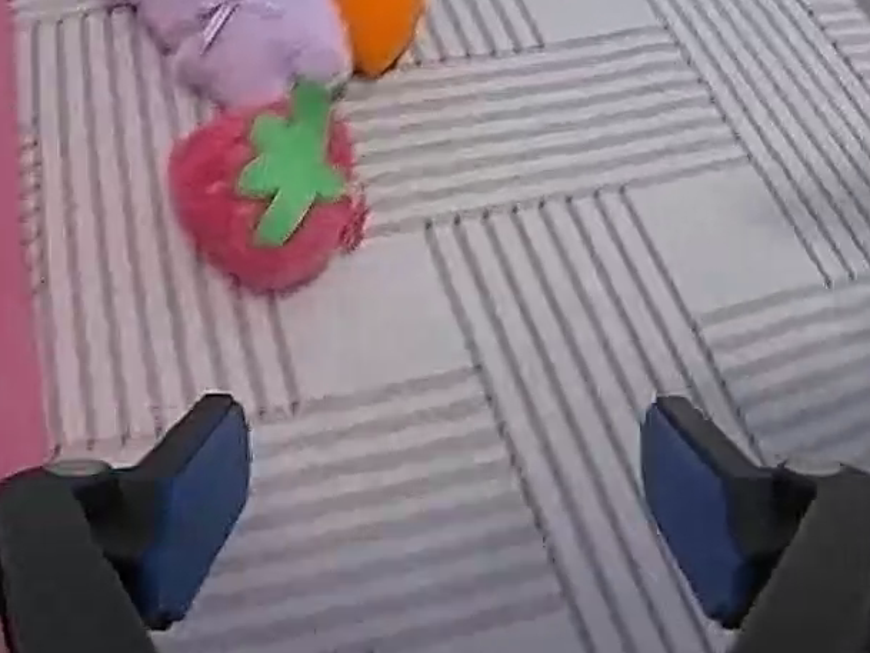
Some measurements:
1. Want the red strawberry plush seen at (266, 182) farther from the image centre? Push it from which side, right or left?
Right
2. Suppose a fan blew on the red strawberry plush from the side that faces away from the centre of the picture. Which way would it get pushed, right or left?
Right
